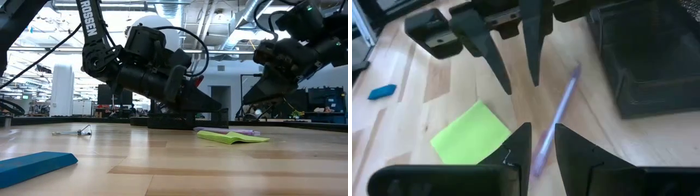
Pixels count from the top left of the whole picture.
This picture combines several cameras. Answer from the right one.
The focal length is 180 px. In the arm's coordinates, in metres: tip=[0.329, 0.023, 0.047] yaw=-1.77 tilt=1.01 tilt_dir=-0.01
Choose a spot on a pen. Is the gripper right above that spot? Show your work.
Pen: at (561, 111)
Spot straight below the gripper: (559, 160)
Error right in the image ≈ 0.007 m
Error up in the image ≈ 0.050 m
Image right, in the arm's axes = (cos(yaw), sin(yaw)) = (cos(-1.77), sin(-1.77)) = (-0.198, -0.980)
Image up, in the arm's axes = (-sin(yaw), cos(yaw)) = (0.980, -0.198)
Move = error right × image right + error up × image up = 0.007 × (-0.198, -0.980) + 0.050 × (0.980, -0.198) = (0.048, -0.017) m
Goal = tip + move = (0.329, 0.023) + (0.048, -0.017) = (0.377, 0.006) m
Length of the move = √(0.048² + (-0.017)²) = 0.051 m
Lined up (within 0.02 m)? 0.051 ≥ 0.02, so no
